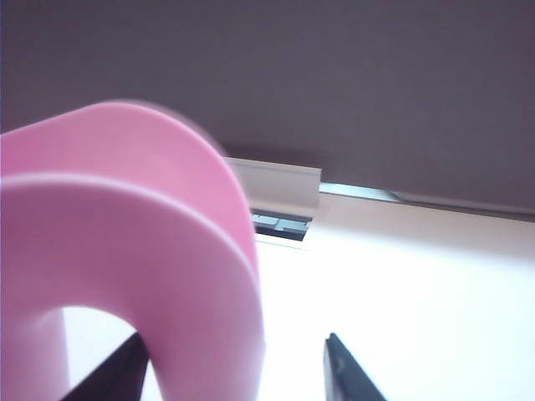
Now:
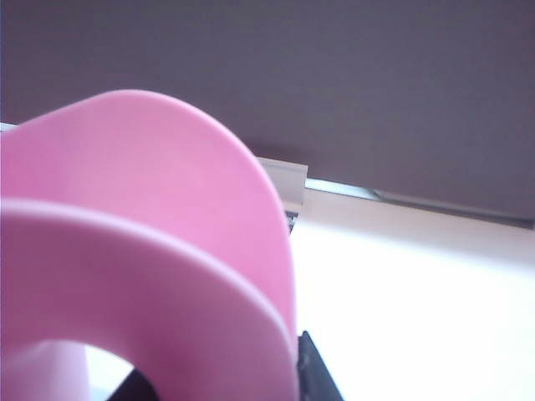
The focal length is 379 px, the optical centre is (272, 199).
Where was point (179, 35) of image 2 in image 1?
[186, 46]
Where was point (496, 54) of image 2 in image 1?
[513, 41]
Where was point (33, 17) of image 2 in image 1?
[50, 39]
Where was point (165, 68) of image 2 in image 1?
[175, 79]
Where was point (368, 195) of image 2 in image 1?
[386, 197]
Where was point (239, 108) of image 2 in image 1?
[249, 114]
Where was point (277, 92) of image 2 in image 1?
[285, 96]
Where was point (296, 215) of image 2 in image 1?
[310, 219]
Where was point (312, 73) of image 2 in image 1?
[319, 74]
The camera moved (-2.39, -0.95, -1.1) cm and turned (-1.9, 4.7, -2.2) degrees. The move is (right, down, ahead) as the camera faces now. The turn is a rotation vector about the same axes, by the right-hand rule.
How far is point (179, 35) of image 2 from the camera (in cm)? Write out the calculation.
Match in image 1: (186, 46)
Lens distortion: small
With the camera's turn undone = (186, 46) rotated by (1.9, -4.7, 2.2) degrees = (158, 24)
Parallax in x = 158 - 179 = -21 px
Pixels from centre = 158 - 272 = -114 px
Depth = (focal length × move right - pixels from centre × move ahead) / parallax = (379 × (-2.39) - (-114) × (-1.1)) / (-21) = (-905.81 - 125.4) / (-21) = -1031.21 / (-21) = 49.1 cm
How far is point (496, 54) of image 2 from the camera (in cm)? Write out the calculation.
Match in image 1: (513, 41)
Lens distortion: small
With the camera's turn undone = (513, 41) rotated by (1.9, -4.7, 2.2) degrees = (480, 43)
Parallax in x = 480 - 496 = -16 px
Pixels from centre = 480 - 272 = 208 px
Depth = (focal length × move right - pixels from centre × move ahead) / parallax = (379 × (-2.39) - 208 × (-1.1)) / (-16) = (-905.81 - (-228.8)) / (-16) = -677.01 / (-16) = 42.3 cm
